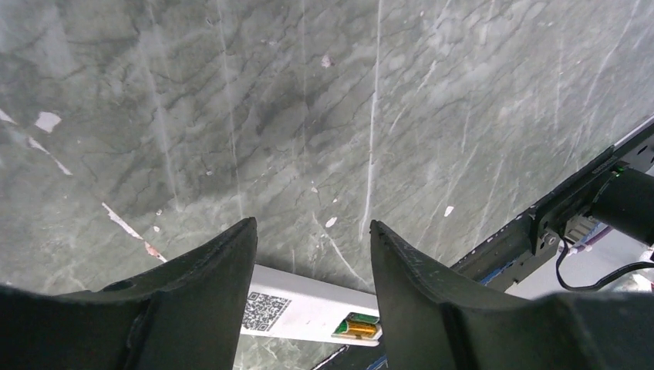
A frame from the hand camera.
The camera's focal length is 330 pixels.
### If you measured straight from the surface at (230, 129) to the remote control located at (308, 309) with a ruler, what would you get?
Around 11.9 centimeters.

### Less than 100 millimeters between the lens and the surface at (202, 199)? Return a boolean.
False

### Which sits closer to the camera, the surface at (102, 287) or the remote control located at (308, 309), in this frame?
The surface at (102, 287).

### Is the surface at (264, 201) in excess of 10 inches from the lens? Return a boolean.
False

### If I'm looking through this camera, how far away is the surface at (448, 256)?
Around 29.2 centimeters.

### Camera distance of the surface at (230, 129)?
Around 14.8 centimeters.

